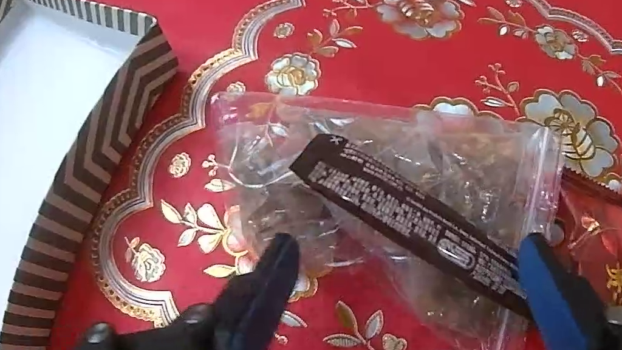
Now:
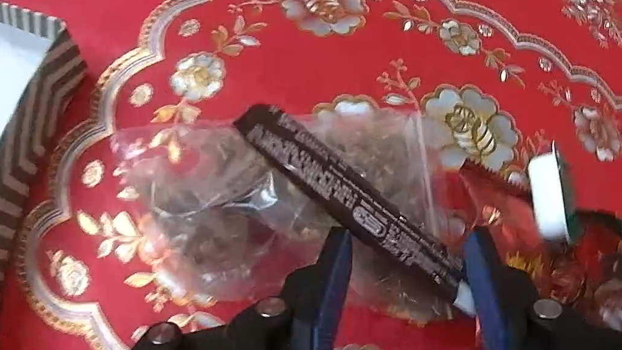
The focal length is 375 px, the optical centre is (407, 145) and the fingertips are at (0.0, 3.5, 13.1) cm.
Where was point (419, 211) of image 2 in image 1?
[519, 214]
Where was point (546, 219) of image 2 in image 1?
out of view
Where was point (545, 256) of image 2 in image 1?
out of view
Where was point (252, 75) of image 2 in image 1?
[347, 76]
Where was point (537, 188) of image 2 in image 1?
out of view
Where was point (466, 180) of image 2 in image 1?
[563, 187]
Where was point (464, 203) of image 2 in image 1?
[563, 211]
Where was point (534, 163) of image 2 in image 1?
out of view
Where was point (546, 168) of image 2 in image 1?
out of view
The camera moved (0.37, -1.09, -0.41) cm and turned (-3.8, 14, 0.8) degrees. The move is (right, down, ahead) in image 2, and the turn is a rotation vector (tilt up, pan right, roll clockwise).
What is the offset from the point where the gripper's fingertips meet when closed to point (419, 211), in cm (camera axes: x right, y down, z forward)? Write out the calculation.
In image 1: (519, 214)
Lens distortion: too large to triangulate
Estimated depth ≈ 15.9 cm
Right of the camera = (x − centre x) × depth / focal length = (419 − 407) × 15.9 / 375 = 0.5 cm
Down from the camera = (y − centre y) × depth / focal length = (211 − 145) × 15.9 / 375 = 2.8 cm
From the fingertips = (right, down, depth) − fingertips = (0.5, 2.8, 15.9) − (0.0, 3.5, 13.1) = (0.5, -0.7, 2.8) cm
Between the fingers? no
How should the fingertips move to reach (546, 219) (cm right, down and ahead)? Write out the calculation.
In image 1: out of view, so can't triangulate
Estimated depth ≈ 16.8 cm
Right of the camera ≈ 6.7 cm
Down from the camera ≈ 3.5 cm
From the fingertips = (right, down, depth) − fingertips = (6.7, 3.5, 16.8) − (0.0, 3.5, 13.1) = (6.7, 0.0, 3.7) cm
Between the fingers? no
